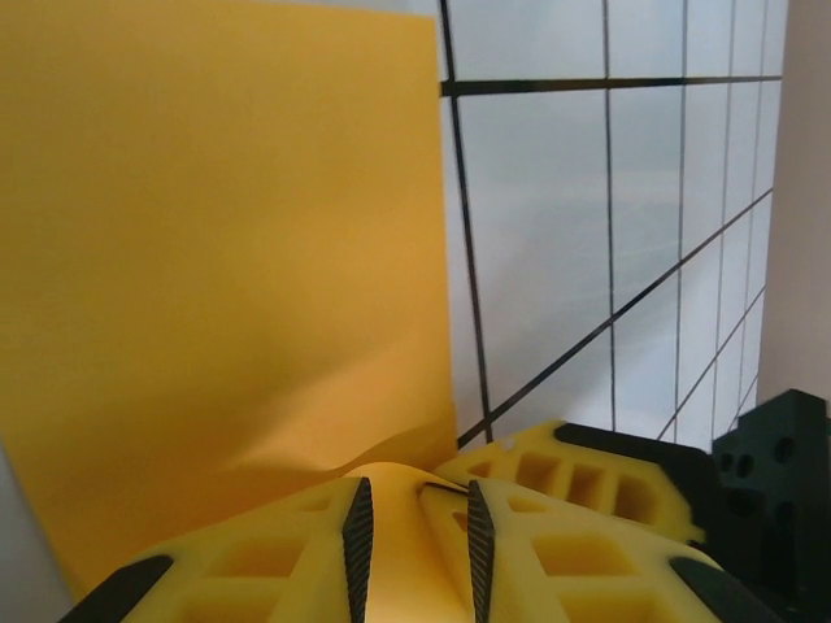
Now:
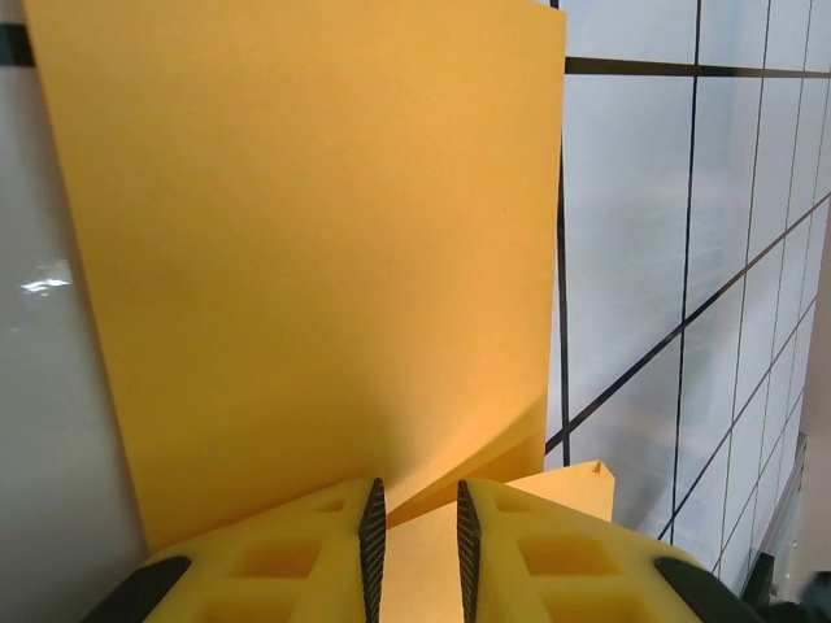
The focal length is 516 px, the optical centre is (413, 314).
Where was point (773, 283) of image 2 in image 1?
[713, 275]
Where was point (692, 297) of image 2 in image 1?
[621, 291]
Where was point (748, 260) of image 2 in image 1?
[682, 254]
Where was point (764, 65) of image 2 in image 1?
[684, 73]
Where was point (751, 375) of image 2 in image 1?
[694, 363]
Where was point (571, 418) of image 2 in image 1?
[494, 407]
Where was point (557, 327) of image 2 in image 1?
[471, 322]
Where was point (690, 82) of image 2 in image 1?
[601, 94]
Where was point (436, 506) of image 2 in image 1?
hidden
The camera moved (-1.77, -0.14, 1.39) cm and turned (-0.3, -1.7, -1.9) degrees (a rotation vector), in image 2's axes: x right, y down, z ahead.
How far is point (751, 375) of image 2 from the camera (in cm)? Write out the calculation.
Same point in image 1: (694, 363)
Lens distortion: small
With the camera's turn undone = (694, 363) rotated by (0.3, 1.7, 1.9) degrees = (712, 371)
Disparity in x = 712 - 751 = -39 px
Pixels from centre = 712 - 413 = 299 px
Depth = (focal length · move right - pixels from centre · move ahead) / disparity = (516 · (-1.77) - 299 · 1.39) / (-39) = (-913.32 - 415.61) / (-39) = -1328.93 / (-39) = 34.1 cm
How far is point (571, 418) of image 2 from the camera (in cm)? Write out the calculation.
Same point in image 1: (494, 407)
Lens distortion: small
With the camera's turn undone = (494, 407) rotated by (0.3, 1.7, 1.9) degrees = (507, 408)
Disparity in x = 507 - 571 = -64 px
Pixels from centre = 507 - 413 = 94 px
Depth = (focal length · move right - pixels from centre · move ahead) / disparity = (516 · (-1.77) - 94 · 1.39) / (-64) = (-913.32 - 130.66) / (-64) = -1043.98 / (-64) = 16.3 cm
